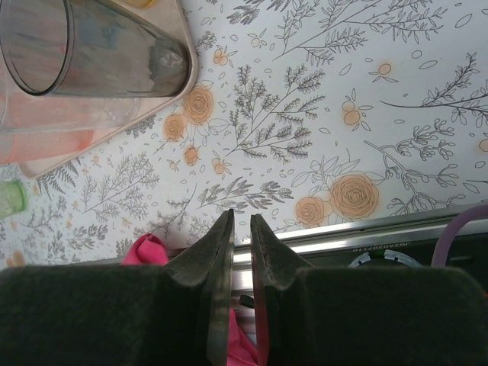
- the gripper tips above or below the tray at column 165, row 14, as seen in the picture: below
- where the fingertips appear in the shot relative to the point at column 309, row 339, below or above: above
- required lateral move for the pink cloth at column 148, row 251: left
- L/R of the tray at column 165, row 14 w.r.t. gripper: left
